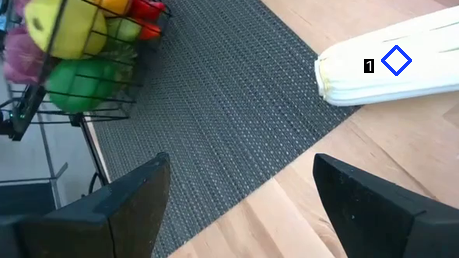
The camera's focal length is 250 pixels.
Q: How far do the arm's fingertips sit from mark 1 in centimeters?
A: 14.8cm
